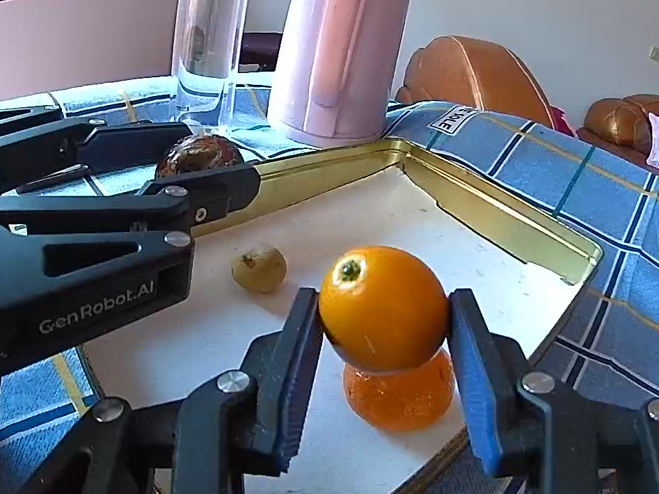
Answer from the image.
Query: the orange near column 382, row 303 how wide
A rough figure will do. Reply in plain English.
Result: Approximately 3 cm.
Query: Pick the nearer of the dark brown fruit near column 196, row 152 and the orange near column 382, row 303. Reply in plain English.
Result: The orange is closest.
